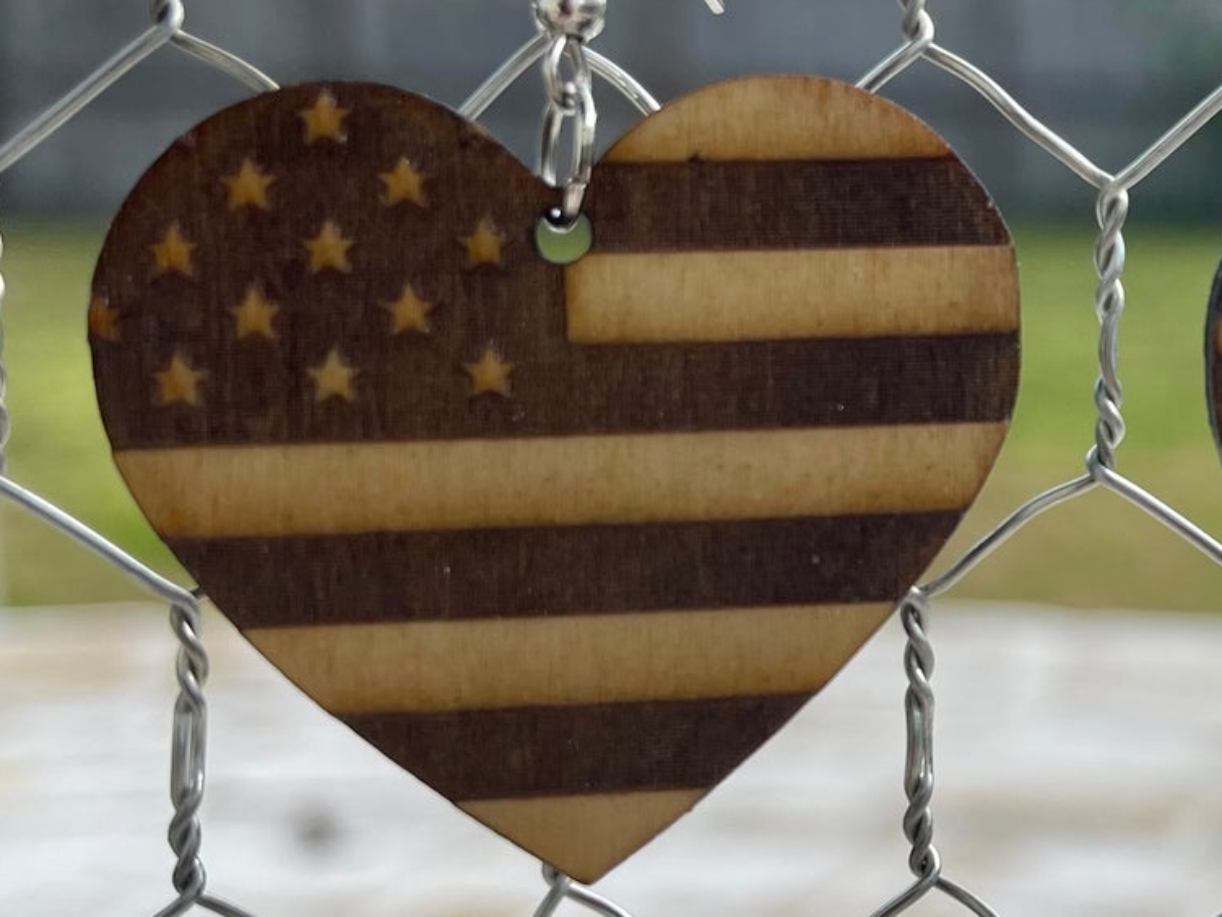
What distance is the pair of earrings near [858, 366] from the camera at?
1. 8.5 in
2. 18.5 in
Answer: 1
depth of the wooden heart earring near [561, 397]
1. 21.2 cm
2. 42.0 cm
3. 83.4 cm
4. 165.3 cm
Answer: 1
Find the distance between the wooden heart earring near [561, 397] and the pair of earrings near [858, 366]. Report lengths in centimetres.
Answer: 1.7 cm
